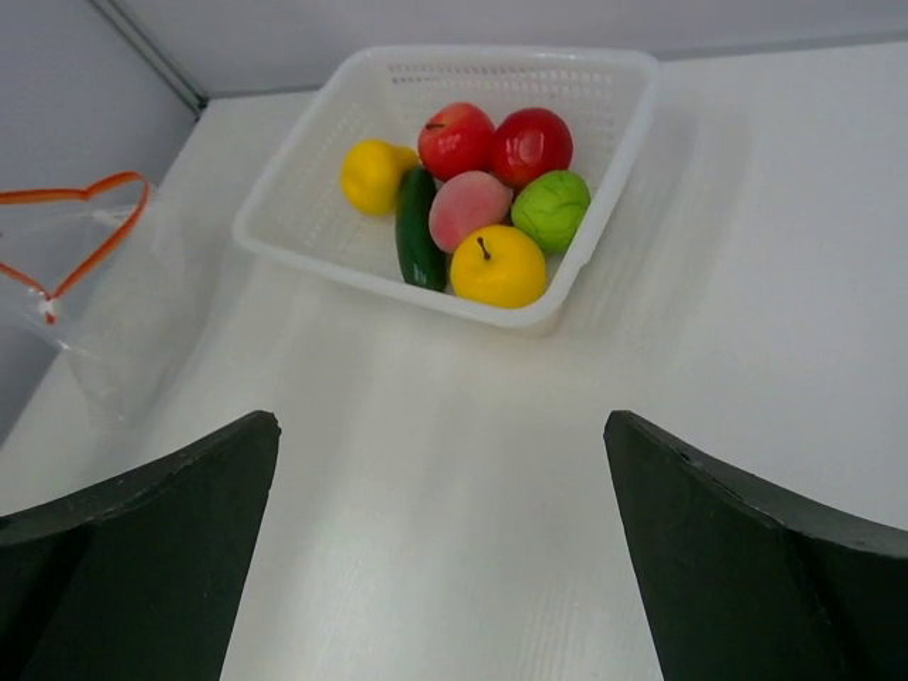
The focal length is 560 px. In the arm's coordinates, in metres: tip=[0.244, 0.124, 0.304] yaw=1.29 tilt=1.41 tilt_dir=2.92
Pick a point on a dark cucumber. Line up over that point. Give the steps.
Dark cucumber: pixel (423, 266)
Going straight down, the gripper lands at: (588, 572)
Gap right in the image ≈ -0.112 m
Gap up in the image ≈ 0.261 m
Image right, in the arm's axes = (cos(yaw), sin(yaw)) = (cos(1.29), sin(1.29)) = (0.277, 0.961)
Image up, in the arm's axes = (-sin(yaw), cos(yaw)) = (-0.961, 0.277)
Move = gap right * image right + gap up * image up = -0.112 * (0.277, 0.961) + 0.261 * (-0.961, 0.277) = (-0.282, -0.035) m
Goal = tip + move = (0.244, 0.124) + (-0.282, -0.035) = (-0.038, 0.089) m
Distance to move = sqrt((-0.282)^2 + (-0.035)^2) = 0.284 m
Lined up to begin with (within 0.02 m)? 0.284 >= 0.02, so no
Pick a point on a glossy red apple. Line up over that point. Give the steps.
Glossy red apple: pixel (456, 138)
Going straight down, the gripper lands at: (588, 572)
Gap right in the image ≈ -0.067 m
Gap up in the image ≈ 0.374 m
Image right, in the arm's axes = (cos(yaw), sin(yaw)) = (cos(1.29), sin(1.29)) = (0.277, 0.961)
Image up, in the arm's axes = (-sin(yaw), cos(yaw)) = (-0.961, 0.277)
Move = gap right * image right + gap up * image up = -0.067 * (0.277, 0.961) + 0.374 * (-0.961, 0.277) = (-0.378, 0.039) m
Goal = tip + move = (0.244, 0.124) + (-0.378, 0.039) = (-0.134, 0.163) m
Distance to move = sqrt((-0.378)^2 + 0.039^2) = 0.380 m
Lined up to begin with (within 0.02 m)? 0.380 >= 0.02, so no
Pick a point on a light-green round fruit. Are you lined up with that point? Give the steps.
Light-green round fruit: pixel (549, 209)
Going straight down, the gripper lands at: (588, 572)
Gap right in the image ≈ 0.010 m (measured parallel to the ground, though from here the point appears left of the landing spot)
Gap up in the image ≈ 0.268 m
Image right, in the arm's axes = (cos(yaw), sin(yaw)) = (cos(1.29), sin(1.29)) = (0.277, 0.961)
Image up, in the arm's axes = (-sin(yaw), cos(yaw)) = (-0.961, 0.277)
Move = gap right * image right + gap up * image up = 0.010 * (0.277, 0.961) + 0.268 * (-0.961, 0.277) = (-0.255, 0.084) m
Goal = tip + move = (0.244, 0.124) + (-0.255, 0.084) = (-0.011, 0.208) m
Distance to move = sqrt((-0.255)^2 + 0.084^2) = 0.268 m
Lined up (within 0.02 m)? 0.268 >= 0.02, so no
